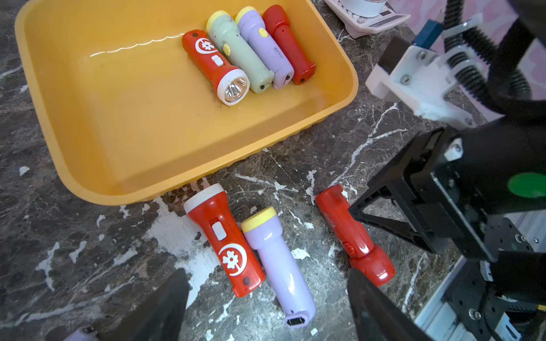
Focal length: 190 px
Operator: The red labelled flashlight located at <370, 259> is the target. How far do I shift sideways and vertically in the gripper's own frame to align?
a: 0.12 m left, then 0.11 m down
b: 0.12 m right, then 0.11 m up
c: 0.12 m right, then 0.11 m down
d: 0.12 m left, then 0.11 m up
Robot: c
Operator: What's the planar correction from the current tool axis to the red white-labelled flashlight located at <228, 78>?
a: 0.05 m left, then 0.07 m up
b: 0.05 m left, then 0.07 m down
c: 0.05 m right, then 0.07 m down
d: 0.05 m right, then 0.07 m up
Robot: a
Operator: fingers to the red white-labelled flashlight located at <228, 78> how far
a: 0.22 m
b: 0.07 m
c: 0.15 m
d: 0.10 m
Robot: a
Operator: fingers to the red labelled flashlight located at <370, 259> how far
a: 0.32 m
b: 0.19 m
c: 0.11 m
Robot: b
